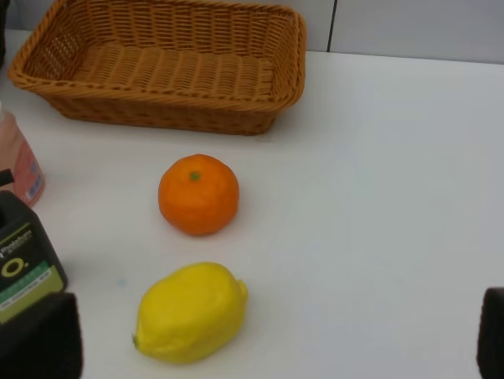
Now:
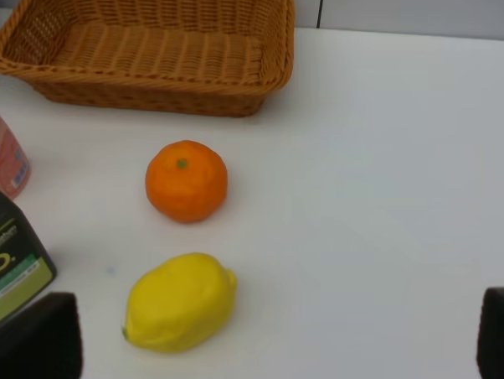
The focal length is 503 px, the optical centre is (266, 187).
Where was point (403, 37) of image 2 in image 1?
[412, 61]
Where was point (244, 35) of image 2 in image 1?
[257, 57]
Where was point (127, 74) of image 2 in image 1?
[143, 90]
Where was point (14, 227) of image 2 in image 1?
[29, 232]
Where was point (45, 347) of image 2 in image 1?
on the gripper
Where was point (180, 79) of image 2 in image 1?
[194, 95]
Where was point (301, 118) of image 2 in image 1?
[312, 136]
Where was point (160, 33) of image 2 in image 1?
[175, 54]
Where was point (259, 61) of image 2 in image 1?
[270, 82]
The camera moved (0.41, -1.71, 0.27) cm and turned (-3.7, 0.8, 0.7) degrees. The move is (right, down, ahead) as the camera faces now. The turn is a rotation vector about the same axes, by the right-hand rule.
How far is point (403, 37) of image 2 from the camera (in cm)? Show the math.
In image 1: (412, 61)
Lens distortion: small
Without the rotation = (412, 61) rotated by (3.7, -0.8, -0.7) degrees = (405, 25)
Parallax in y = 25 - 37 = -12 px
Pixels from centre = 25 - 187 = -162 px
Depth = (focal length * move down - pixels from centre * move ahead) / parallax = (503 * (-1.71) - (-162) * 0.27) / (-12) = (-860.13 - (-43.74)) / (-12) = -816.39 / (-12) = 68.0 cm
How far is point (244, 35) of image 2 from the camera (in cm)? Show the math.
In image 1: (257, 57)
Lens distortion: small
Without the rotation = (257, 57) rotated by (3.7, -0.8, -0.7) degrees = (248, 22)
Parallax in y = 22 - 35 = -13 px
Pixels from centre = 22 - 187 = -165 px
Depth = (focal length * move down - pixels from centre * move ahead) / parallax = (503 * (-1.71) - (-165) * 0.27) / (-13) = (-860.13 - (-44.55)) / (-13) = -815.58 / (-13) = 62.7 cm
